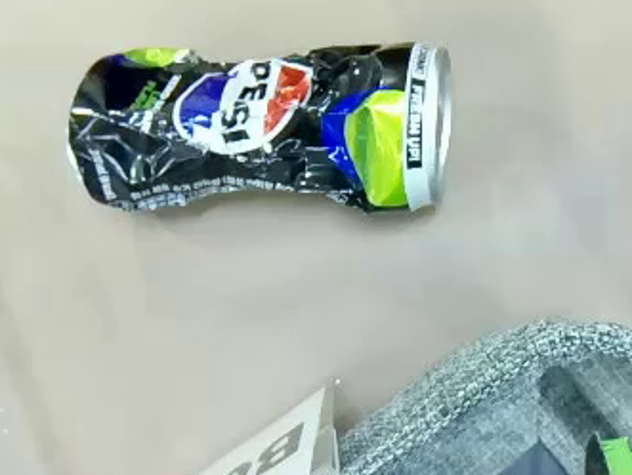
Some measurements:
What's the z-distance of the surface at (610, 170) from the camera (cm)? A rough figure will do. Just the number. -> 24
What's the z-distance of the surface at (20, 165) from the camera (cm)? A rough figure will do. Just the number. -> 30
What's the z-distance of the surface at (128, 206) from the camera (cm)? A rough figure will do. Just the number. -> 25
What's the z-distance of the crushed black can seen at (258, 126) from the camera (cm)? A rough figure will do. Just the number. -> 22
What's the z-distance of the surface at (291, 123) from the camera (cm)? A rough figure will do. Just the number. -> 22
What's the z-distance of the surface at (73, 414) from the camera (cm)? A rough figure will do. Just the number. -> 27
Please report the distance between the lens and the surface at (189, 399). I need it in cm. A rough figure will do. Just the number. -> 26
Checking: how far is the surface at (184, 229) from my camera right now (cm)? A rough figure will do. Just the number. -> 27
